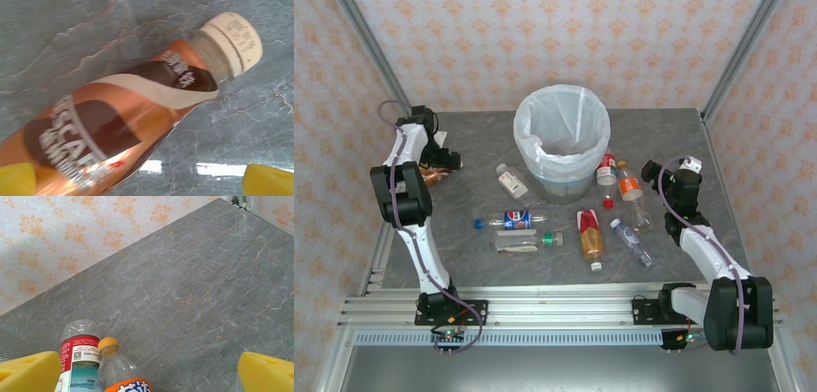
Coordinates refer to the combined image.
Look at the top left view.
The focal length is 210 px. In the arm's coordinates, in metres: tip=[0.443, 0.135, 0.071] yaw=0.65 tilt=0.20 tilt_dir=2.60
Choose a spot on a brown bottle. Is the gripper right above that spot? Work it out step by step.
Brown bottle: at (117, 126)
Where the gripper would land: (139, 165)
Error right in the image ≈ -0.009 m
Error up in the image ≈ 0.021 m
Image right, in the arm's axes = (cos(yaw), sin(yaw)) = (cos(0.65), sin(0.65)) = (0.796, 0.605)
Image up, in the arm's axes = (-sin(yaw), cos(yaw)) = (-0.605, 0.796)
Move = error right × image right + error up × image up = -0.009 × (0.796, 0.605) + 0.021 × (-0.605, 0.796) = (-0.020, 0.011) m
New position = tip + move = (0.443, 0.135) + (-0.020, 0.011) = (0.423, 0.146) m
Distance to move = √((-0.020)² + 0.011²) = 0.023 m
Lined up (within 0.02 m)? 0.023 ≥ 0.02, so no
